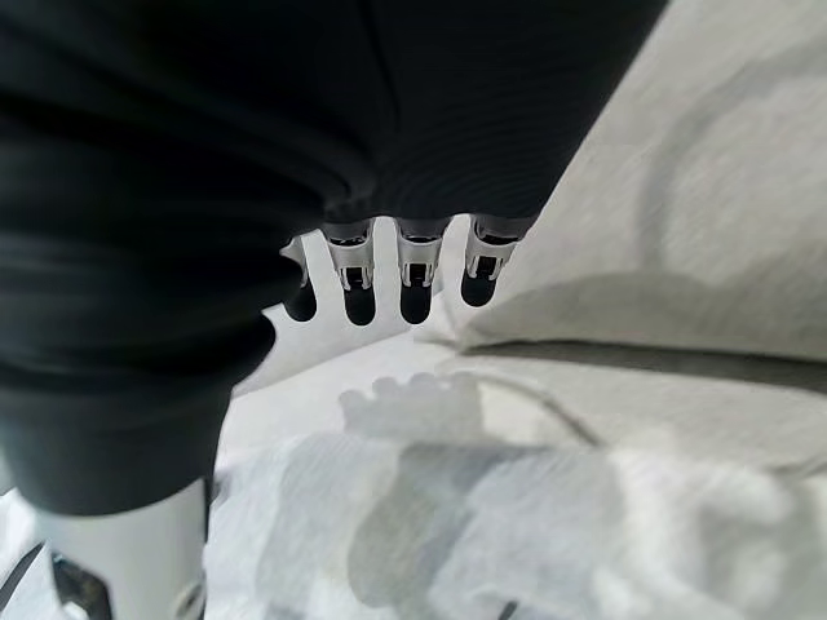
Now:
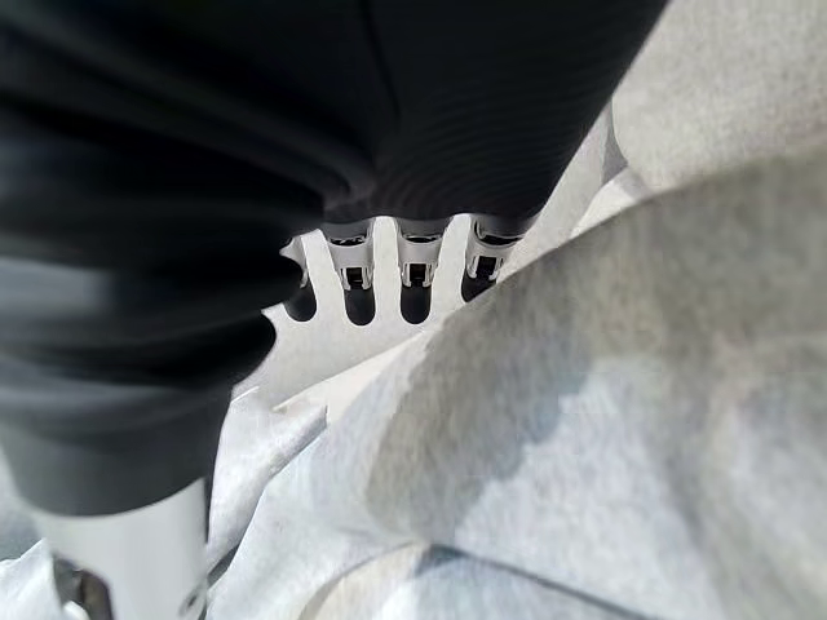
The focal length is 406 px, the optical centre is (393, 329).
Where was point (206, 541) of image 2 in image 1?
on the gripper
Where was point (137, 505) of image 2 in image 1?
on the gripper
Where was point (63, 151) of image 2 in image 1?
on the gripper
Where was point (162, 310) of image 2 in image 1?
on the gripper
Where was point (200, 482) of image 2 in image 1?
on the gripper
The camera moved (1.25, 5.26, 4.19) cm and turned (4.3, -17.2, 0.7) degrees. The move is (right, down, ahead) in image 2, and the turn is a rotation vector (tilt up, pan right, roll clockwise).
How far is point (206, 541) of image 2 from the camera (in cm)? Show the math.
Match in image 1: it moves with the camera, so can't triangulate
Depth ~ 7.7 cm
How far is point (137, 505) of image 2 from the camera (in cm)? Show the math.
Match in image 1: it moves with the camera, so can't triangulate
Depth ~ 6.0 cm
